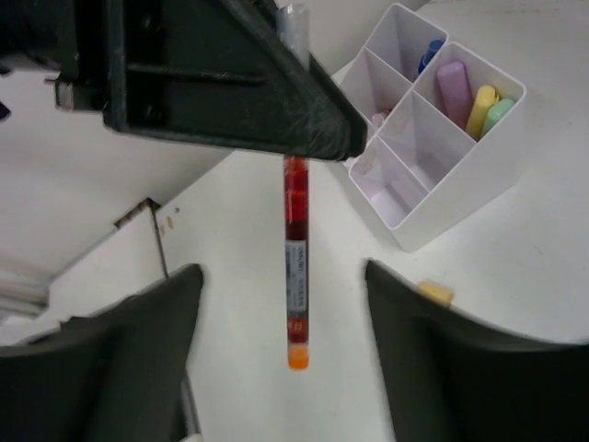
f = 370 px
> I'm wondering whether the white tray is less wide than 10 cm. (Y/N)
N
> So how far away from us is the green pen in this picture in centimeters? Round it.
Maybe 29 cm.
